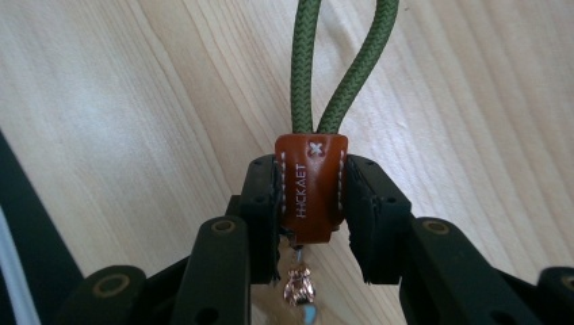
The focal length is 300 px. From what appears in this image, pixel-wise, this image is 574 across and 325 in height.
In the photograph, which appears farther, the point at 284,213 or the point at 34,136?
the point at 34,136

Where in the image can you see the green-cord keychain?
(312,186)

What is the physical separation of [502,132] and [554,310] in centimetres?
11.0

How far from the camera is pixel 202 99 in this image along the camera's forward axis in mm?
140

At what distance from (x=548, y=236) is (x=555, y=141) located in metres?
0.046

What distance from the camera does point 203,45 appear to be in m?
0.138

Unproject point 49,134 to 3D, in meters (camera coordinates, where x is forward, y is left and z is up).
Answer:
(0.143, 0.116, 0.013)

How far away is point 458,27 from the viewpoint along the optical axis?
0.446 feet

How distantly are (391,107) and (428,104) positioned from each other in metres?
0.017

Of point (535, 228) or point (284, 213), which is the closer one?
point (284, 213)

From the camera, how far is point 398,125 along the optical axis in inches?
5.50

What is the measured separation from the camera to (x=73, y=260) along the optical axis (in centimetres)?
14.7

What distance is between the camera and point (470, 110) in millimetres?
139

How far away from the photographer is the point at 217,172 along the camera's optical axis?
0.143 meters

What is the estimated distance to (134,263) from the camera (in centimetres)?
14.7

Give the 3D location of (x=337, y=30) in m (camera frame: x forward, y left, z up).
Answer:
(0.137, -0.024, 0.061)

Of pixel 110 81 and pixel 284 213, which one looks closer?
pixel 284 213

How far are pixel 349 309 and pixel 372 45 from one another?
0.124m
